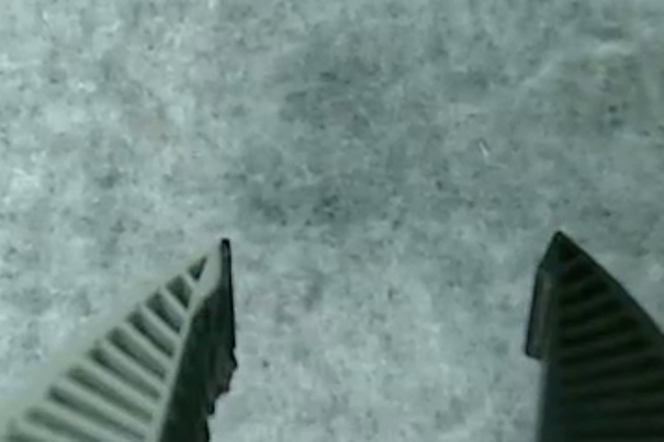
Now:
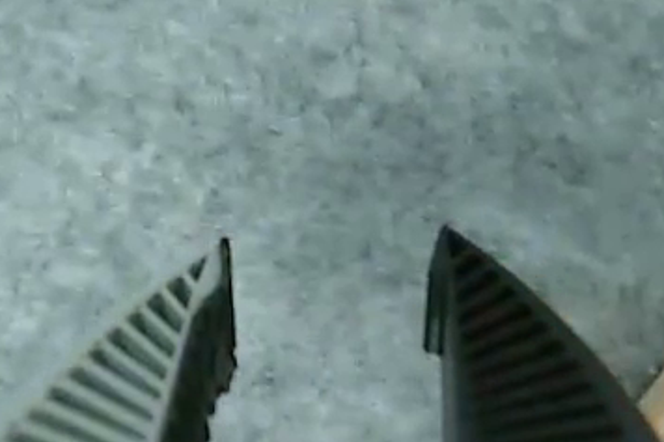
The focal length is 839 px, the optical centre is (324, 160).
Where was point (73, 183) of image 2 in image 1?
[49, 1]
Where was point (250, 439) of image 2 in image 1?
[317, 287]
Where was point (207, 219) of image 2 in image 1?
[227, 29]
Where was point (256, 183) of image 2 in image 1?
out of view
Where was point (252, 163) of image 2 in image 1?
out of view
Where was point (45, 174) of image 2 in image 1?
out of view
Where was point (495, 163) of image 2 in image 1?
out of view
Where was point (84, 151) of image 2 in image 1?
out of view
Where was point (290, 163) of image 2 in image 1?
out of view
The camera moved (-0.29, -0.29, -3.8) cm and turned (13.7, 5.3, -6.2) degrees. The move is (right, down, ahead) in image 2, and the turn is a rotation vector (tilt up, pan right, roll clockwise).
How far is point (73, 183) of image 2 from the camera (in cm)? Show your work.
Same point in image 1: (49, 1)
Lens distortion: small
Corrected for the turn = (49, 1) rotated by (-13.7, -5.3, 6.2) degrees = (-25, 168)
Shift in x = -25 − 73 = -98 px
Pixels from centre = -25 − 324 = -349 px
Depth = (focal length × move right − pixels from centre × move ahead) / shift = (839 × (-0.29) − (-349) × (-3.8)) / (-98) = (-243.31 − 1326.2) / (-98) = -1569.51 / (-98) = 16.0 cm
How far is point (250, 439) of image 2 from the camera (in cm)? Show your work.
Same point in image 1: (317, 287)
Lens distortion: small
Corrected for the turn = (317, 287) rotated by (-13.7, -5.3, 6.2) degrees = (210, 499)
Shift in y = 499 − 439 = 60 px
Pixels from centre = 499 − 160 = 339 px
Depth = (focal length × move down − pixels from centre × move ahead) / shift = (839 × (-0.29) − 339 × (-3.8)) / 60 = (-243.31 − (-1288.2)) / 60 = 1044.89 / 60 = 17.4 cm
